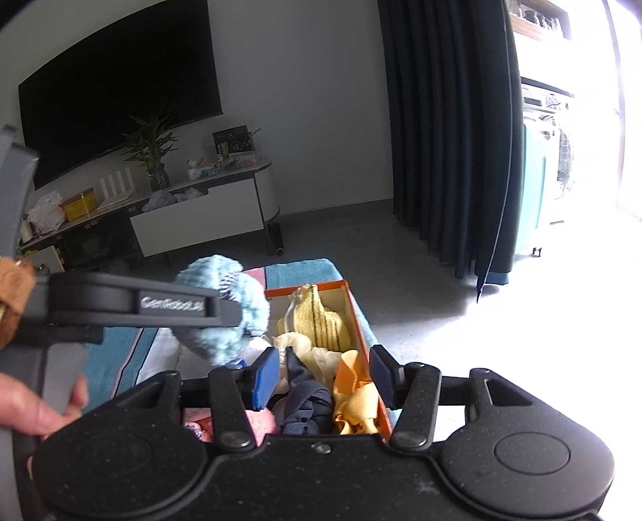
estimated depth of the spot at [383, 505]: 3.9 cm
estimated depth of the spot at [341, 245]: 144.9 cm
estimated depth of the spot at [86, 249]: 128.0 cm
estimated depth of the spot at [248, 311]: 21.4 cm
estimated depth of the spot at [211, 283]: 18.5 cm
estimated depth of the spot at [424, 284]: 109.1 cm
